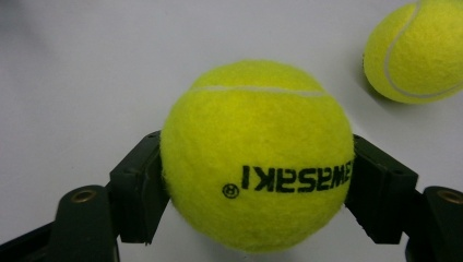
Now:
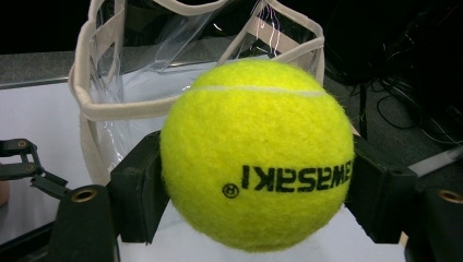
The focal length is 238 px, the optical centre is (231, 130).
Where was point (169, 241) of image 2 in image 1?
out of view
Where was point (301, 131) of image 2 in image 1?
moved
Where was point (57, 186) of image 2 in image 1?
out of view
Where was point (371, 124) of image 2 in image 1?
out of view
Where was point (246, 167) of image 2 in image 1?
moved
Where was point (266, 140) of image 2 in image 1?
moved
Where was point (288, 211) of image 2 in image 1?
moved
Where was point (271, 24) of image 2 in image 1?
out of view
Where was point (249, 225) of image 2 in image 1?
moved
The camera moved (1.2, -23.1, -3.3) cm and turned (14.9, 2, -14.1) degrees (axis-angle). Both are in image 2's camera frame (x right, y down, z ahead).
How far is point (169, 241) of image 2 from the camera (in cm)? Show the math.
Match in image 1: out of view, so can't triangulate
Depth by eye ≈ 28.2 cm
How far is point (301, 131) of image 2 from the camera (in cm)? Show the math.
Match in image 1: it moved, so can't triangulate
Depth by eye ≈ 6.2 cm
